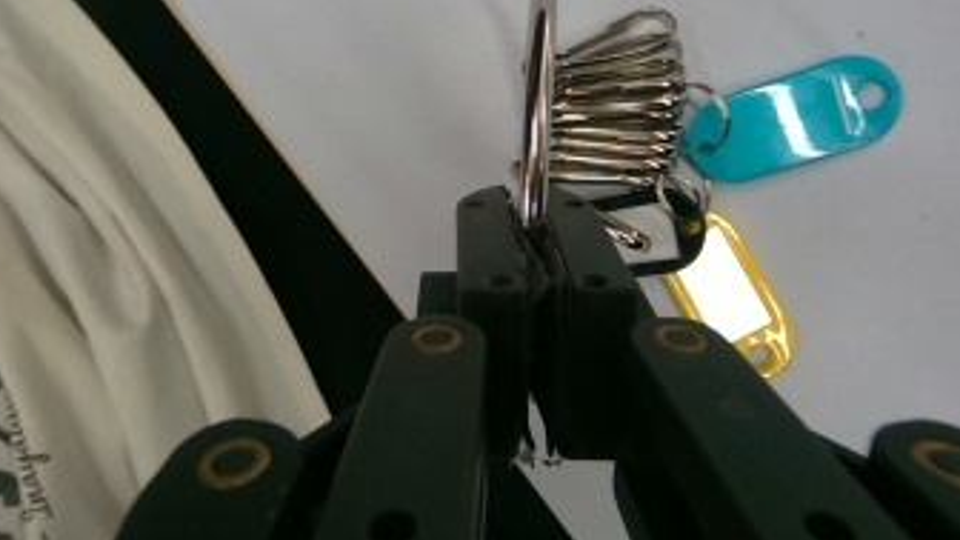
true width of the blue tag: 2 cm.
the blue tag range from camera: 15 cm.
